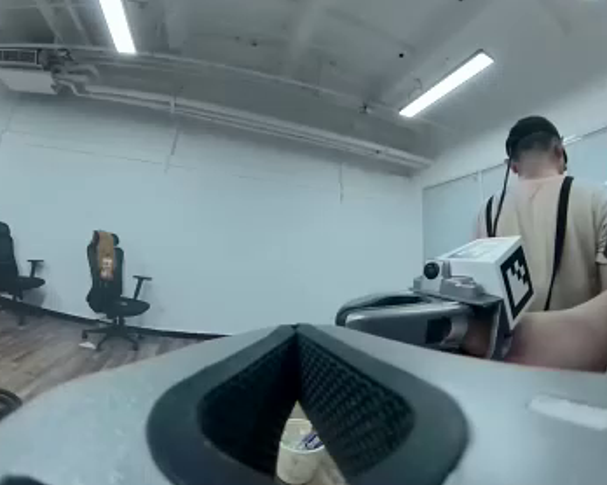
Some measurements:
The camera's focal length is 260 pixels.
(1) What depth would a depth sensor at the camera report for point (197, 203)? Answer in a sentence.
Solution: It's about 327 cm away.
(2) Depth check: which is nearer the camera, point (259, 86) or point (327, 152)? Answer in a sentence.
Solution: Point (259, 86) is closest.
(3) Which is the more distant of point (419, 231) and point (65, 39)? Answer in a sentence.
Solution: It's point (419, 231).
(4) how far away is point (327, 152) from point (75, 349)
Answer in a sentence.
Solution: I'd say 409 cm.
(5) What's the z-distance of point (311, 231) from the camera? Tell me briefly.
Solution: About 379 cm.
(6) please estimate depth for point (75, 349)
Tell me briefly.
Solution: About 202 cm.
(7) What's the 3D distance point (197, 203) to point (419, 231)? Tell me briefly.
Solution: ~366 cm
